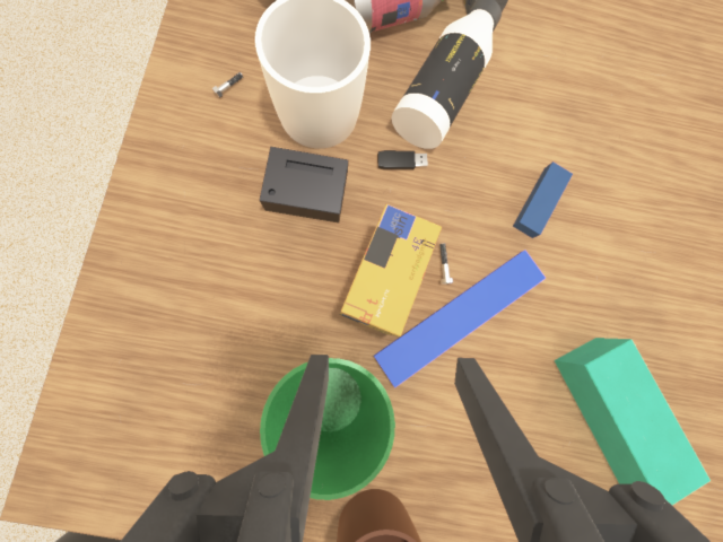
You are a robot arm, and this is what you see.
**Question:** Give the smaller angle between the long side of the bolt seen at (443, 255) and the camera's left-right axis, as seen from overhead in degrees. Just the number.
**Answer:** 86

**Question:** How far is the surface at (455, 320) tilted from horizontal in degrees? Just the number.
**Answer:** 0

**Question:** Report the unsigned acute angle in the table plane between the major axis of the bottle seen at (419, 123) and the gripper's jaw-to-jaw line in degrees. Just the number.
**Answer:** 61

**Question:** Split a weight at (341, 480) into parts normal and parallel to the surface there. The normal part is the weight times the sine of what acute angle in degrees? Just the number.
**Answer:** 8

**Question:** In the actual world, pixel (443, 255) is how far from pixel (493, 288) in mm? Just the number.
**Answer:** 54

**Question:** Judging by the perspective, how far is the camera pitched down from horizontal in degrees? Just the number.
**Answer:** 80

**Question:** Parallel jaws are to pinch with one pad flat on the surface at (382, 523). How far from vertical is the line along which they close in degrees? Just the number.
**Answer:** 89

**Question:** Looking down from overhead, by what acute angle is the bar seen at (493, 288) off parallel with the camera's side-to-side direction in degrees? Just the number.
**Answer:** 34

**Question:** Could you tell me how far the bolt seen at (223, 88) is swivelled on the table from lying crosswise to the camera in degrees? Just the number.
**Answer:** 42

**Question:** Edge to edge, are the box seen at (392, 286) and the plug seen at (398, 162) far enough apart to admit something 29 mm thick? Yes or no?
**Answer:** Yes

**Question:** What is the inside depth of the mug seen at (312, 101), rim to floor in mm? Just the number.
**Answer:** 82

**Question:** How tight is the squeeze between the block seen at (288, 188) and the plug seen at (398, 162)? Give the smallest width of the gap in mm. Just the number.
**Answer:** 29

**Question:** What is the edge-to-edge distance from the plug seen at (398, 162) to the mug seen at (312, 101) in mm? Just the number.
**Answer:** 32

